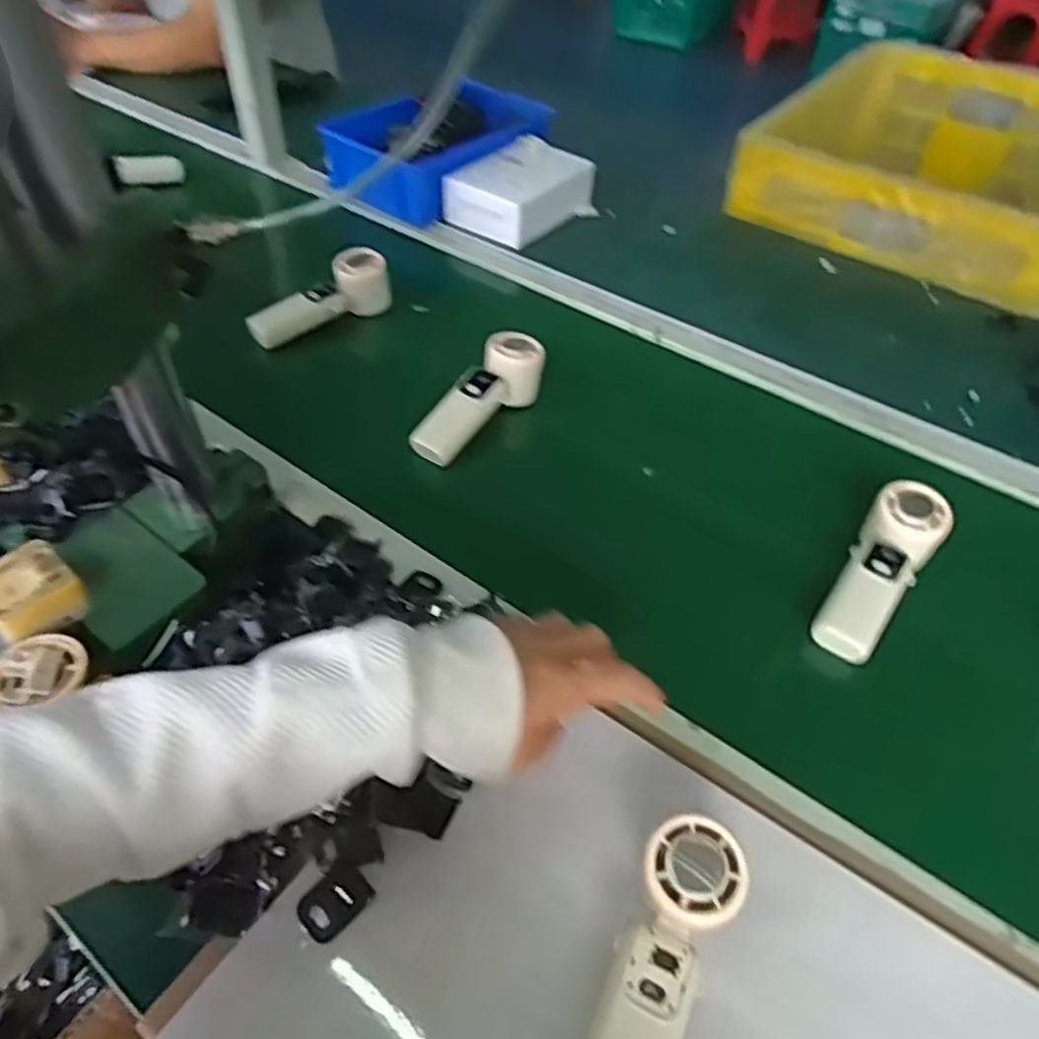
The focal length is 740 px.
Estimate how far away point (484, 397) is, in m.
0.70
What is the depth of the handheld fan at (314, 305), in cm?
82.9
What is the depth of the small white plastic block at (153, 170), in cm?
105.8
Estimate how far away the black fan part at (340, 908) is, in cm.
43.5
